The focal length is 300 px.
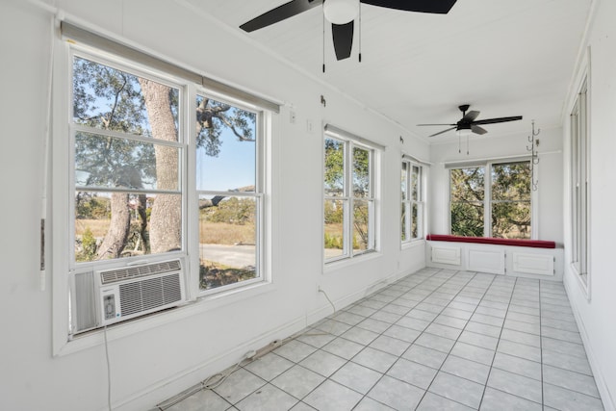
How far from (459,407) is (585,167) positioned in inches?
105

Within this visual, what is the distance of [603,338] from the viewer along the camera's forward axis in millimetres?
2061

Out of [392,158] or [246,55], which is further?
[392,158]

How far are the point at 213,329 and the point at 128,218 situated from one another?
104cm

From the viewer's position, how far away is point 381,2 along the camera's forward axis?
154cm

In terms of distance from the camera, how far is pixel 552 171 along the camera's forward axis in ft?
18.0

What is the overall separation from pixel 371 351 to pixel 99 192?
245 cm

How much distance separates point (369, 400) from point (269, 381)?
0.73 m

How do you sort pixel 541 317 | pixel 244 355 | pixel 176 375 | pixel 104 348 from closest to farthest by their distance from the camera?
pixel 104 348
pixel 176 375
pixel 244 355
pixel 541 317

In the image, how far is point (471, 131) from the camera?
455 centimetres

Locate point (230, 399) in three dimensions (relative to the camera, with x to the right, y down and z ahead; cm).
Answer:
(-52, 131, 203)

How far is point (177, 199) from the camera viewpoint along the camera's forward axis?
7.15 ft

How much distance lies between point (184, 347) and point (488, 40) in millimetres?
3490

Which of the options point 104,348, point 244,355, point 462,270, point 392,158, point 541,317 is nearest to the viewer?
point 104,348

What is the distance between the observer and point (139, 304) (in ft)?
6.14

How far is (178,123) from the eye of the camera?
7.22ft

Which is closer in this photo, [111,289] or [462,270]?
[111,289]

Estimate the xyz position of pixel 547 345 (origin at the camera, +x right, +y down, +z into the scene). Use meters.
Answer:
(2.23, 1.30, 2.81)

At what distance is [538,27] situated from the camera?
243 centimetres

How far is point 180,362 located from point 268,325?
85 cm

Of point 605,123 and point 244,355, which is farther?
point 244,355

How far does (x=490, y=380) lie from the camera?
2.25 m

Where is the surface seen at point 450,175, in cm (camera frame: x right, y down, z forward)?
(315, -66, 665)
